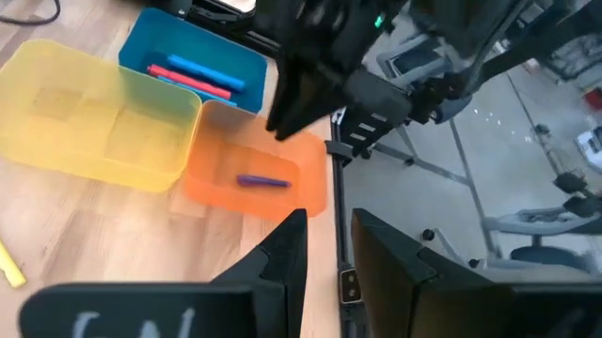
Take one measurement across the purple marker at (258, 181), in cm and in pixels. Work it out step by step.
Real size ≈ 8.3 cm
Edges: (236, 179), (290, 184)
Size in pixels = √((290 - 236)² + (184 - 179)²) = 54 px
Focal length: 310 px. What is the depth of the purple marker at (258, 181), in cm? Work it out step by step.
Distance = focal length · real size / size in pixels = 310 · 8.3 / 54 = 47.6 cm
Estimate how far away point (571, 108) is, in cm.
466.4
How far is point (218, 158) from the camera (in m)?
0.436
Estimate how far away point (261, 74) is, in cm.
47.8
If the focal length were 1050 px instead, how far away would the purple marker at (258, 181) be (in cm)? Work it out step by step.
Distance = focal length · real size / size in pixels = 1050 · 8.3 / 54 = 161.4 cm
